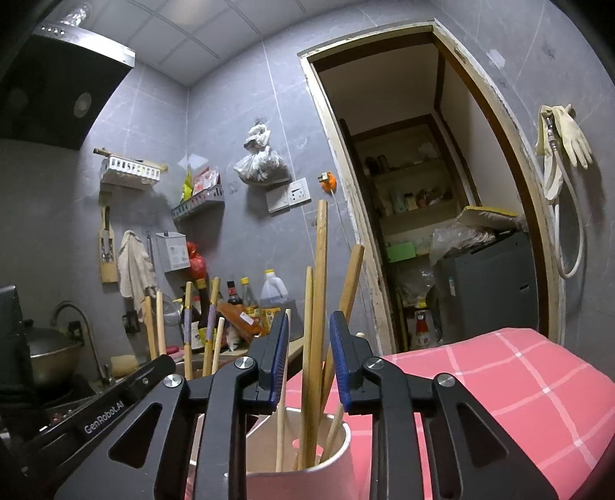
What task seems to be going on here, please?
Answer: Probably handling chopsticks in a container.
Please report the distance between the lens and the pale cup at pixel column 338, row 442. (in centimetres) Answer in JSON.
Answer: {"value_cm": 9.9}
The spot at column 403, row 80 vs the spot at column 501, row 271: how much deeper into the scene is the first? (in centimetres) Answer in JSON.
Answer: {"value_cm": 44.6}
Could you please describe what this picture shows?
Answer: A gripper with blue-tipped fingers is in a grey-tiled kitchen, in front of a pale container of wooden sticks, with bottles, hanging items and an open doorway behind.
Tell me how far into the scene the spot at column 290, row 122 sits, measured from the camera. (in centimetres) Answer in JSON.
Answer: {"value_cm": 85.2}
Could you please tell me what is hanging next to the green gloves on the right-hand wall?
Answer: The gloves are cream, not green; a hose hangs there.
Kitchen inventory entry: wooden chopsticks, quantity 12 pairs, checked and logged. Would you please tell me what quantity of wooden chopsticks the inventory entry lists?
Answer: The entry lists 12 pairs of wooden chopsticks.
